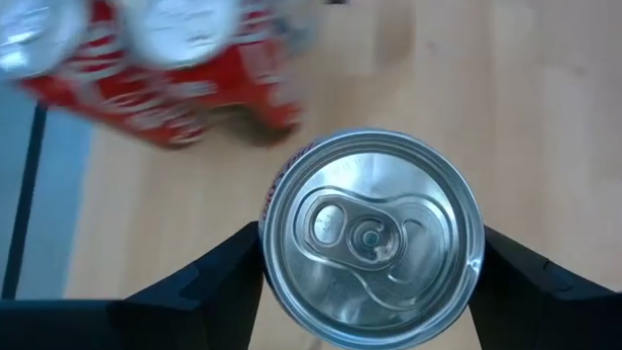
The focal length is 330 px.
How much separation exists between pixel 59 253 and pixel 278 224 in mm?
1671

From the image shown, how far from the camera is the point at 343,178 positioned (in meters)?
0.09

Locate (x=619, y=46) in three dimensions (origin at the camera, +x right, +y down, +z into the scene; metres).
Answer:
(0.344, -0.144, 0.355)

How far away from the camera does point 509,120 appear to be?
0.36 meters

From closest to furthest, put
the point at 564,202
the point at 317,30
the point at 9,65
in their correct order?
the point at 9,65 < the point at 564,202 < the point at 317,30

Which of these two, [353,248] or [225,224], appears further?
[225,224]

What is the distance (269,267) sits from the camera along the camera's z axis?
0.267 feet

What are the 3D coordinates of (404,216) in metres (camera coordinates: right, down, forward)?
(0.024, 0.011, 0.083)

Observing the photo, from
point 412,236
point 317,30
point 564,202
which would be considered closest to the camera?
point 412,236

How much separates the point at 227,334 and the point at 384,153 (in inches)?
2.24

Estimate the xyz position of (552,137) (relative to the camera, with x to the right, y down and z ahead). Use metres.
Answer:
(0.268, -0.042, 0.353)

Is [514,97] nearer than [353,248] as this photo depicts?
No

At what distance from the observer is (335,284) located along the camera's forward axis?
82mm

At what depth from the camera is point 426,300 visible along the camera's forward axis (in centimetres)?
7.9

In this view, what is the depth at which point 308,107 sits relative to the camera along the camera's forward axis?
409 mm

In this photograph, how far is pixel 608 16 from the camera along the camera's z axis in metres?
0.36

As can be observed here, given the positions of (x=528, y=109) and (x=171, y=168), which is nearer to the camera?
(x=528, y=109)

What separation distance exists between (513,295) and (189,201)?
0.40 metres

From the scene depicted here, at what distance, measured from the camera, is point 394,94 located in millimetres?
392

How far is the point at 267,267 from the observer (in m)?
0.08

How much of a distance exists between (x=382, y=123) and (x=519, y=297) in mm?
337

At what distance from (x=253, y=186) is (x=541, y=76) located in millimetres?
359

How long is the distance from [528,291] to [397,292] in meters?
0.03
